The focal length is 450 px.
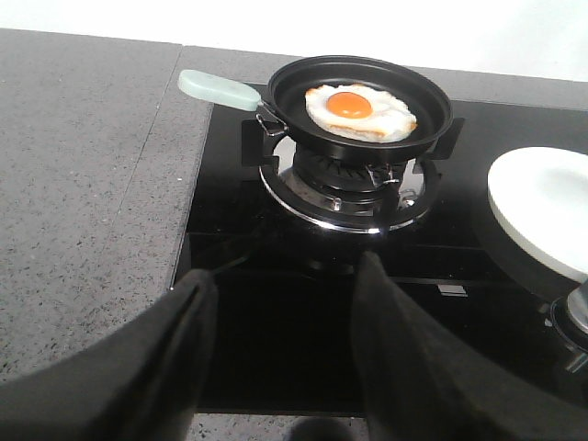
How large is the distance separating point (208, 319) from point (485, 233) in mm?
359

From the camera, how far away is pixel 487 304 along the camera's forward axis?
0.353 metres

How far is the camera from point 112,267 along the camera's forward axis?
13.66 inches

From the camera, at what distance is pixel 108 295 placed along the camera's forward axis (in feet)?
1.079

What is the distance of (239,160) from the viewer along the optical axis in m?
0.459

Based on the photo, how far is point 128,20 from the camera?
0.630 meters

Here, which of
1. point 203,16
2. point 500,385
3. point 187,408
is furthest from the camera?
point 203,16

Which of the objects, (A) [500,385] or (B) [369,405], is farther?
(B) [369,405]

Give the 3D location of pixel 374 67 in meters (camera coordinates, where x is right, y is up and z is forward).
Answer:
(0.081, 0.135, 0.462)

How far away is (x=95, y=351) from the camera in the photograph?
0.078 meters

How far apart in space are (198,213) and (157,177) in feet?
0.217

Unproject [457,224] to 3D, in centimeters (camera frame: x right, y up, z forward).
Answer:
(15.0, -2.3, 41.9)

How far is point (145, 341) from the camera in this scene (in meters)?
0.082

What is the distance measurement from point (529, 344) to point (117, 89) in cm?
49.7

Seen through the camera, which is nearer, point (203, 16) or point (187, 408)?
point (187, 408)

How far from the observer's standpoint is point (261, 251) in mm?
370

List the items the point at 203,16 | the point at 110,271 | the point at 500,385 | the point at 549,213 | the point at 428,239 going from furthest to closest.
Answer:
the point at 203,16
the point at 549,213
the point at 428,239
the point at 110,271
the point at 500,385

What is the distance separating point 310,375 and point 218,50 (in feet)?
1.629

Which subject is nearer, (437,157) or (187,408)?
(187,408)

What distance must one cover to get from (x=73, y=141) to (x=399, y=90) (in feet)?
1.088

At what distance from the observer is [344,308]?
1.106 ft

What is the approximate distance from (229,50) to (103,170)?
0.303 meters

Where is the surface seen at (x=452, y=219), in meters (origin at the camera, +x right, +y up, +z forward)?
(0.148, -0.018, 0.424)
